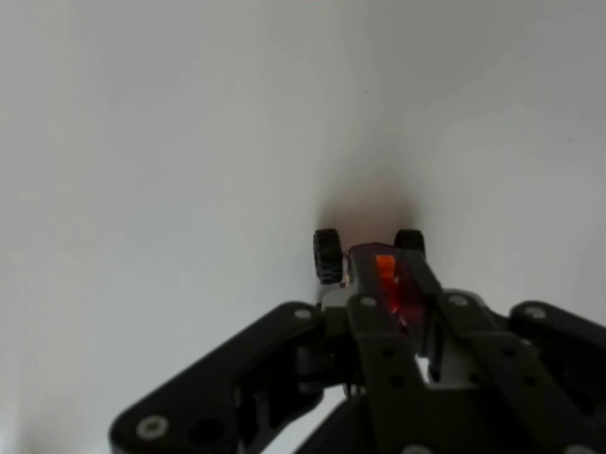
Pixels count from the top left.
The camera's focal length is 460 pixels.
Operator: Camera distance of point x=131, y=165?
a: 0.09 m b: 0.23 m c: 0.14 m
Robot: b
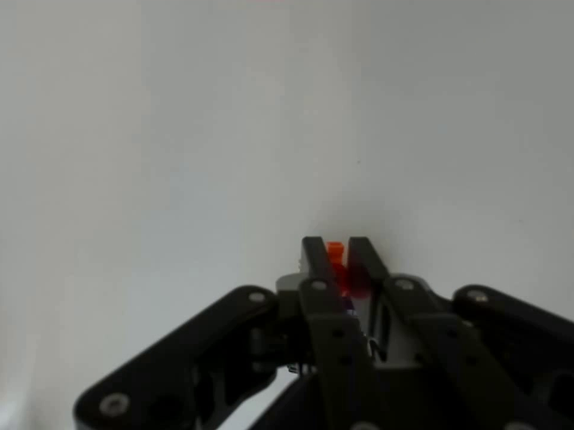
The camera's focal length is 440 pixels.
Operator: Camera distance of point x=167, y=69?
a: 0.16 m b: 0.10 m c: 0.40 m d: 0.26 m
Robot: d
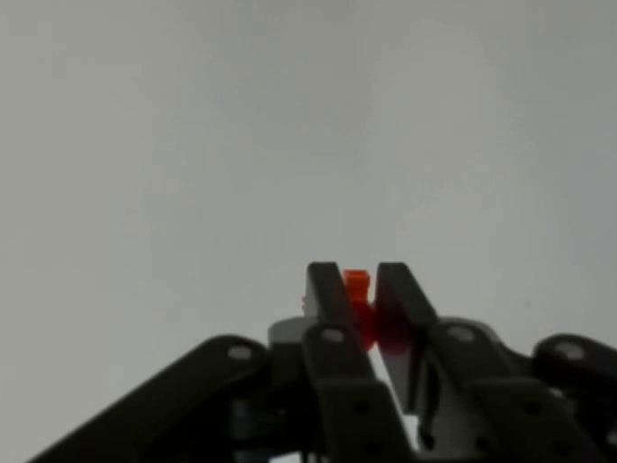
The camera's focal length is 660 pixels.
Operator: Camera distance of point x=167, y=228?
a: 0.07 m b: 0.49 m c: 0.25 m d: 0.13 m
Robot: c
